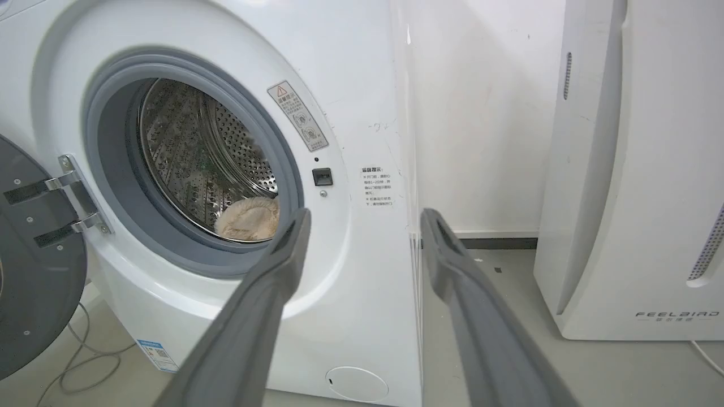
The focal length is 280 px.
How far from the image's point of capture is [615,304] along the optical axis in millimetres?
503

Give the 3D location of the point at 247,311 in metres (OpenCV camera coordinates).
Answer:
(-0.028, 0.028, 0.068)

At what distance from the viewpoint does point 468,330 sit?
0.219ft

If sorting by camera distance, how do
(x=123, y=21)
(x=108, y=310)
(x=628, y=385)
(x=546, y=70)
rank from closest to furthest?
(x=123, y=21) → (x=628, y=385) → (x=546, y=70) → (x=108, y=310)

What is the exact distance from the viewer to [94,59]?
0.329 m

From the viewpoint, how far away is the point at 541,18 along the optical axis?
0.603m

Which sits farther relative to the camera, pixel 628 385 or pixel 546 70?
pixel 546 70

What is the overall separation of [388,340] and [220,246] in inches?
13.69

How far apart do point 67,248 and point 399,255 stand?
513 millimetres

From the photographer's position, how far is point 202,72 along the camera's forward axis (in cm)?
30.5

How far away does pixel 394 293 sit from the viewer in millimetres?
371

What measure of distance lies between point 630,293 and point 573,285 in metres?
0.089

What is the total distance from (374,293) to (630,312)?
522mm

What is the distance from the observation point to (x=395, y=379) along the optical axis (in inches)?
18.26

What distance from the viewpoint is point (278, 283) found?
79 mm

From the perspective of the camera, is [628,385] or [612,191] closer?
[612,191]

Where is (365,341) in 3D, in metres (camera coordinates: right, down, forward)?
(0.009, 0.222, 0.431)

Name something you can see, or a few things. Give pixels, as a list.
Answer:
- cable (79,367)
